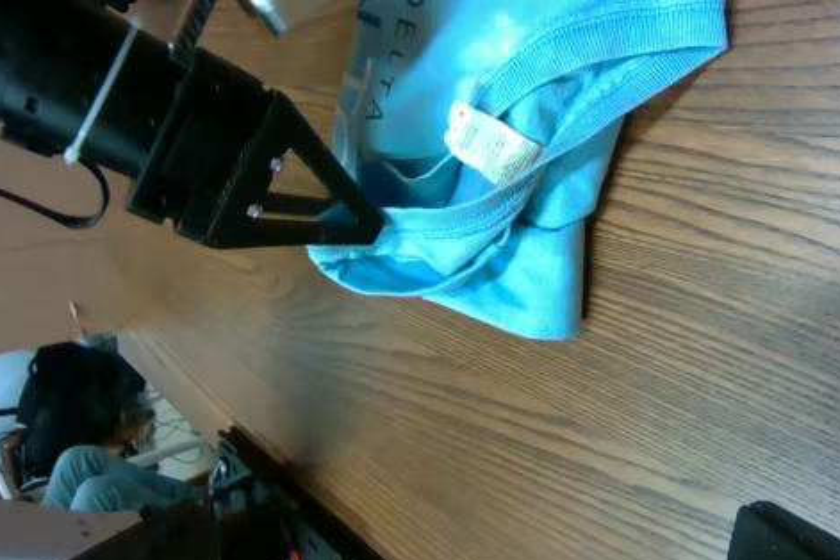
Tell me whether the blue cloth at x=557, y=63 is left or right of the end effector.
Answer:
Hmm, right.
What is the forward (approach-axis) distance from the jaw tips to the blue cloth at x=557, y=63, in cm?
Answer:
19.9cm from the fingertips.
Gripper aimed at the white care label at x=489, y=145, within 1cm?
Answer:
no
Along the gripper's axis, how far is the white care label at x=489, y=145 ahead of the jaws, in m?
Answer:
Close to 0.203m.
